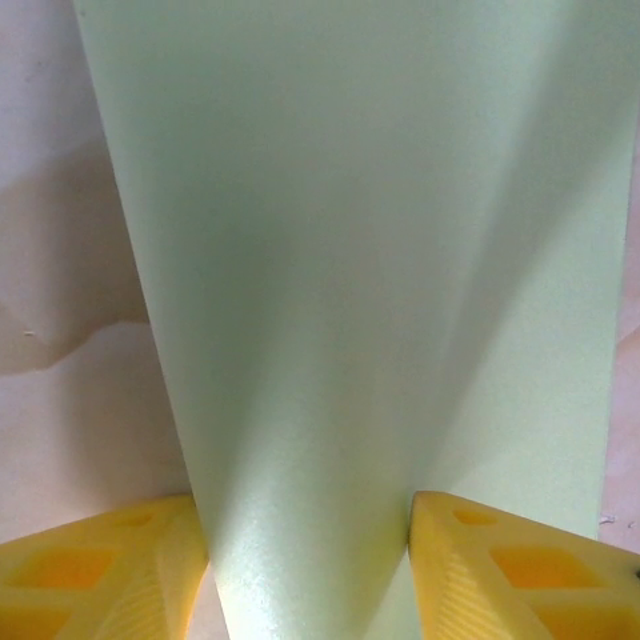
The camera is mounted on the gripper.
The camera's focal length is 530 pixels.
[INFO] lateral and vertical gripper move to the thin light green paper sheet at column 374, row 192: right: 0 in / up: 2 in
